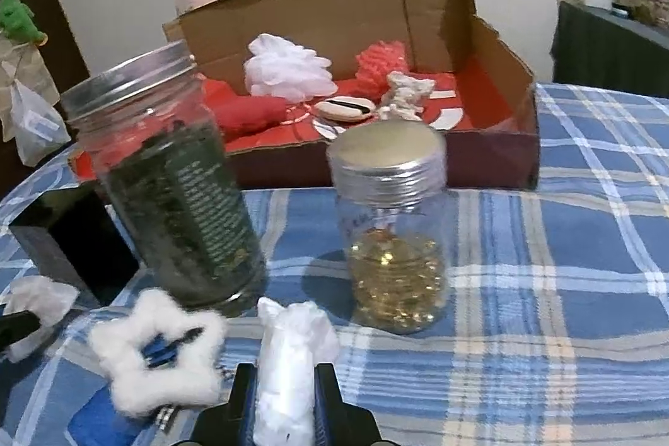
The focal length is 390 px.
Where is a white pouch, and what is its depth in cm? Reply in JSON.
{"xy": [41, 132], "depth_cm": 111.2}
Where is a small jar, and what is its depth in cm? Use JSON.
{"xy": [388, 169], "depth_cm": 11.0}
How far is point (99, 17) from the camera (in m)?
1.221
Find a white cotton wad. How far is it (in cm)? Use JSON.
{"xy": [301, 337], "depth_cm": 11.2}
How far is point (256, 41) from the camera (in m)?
0.362
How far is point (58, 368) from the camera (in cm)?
19.1
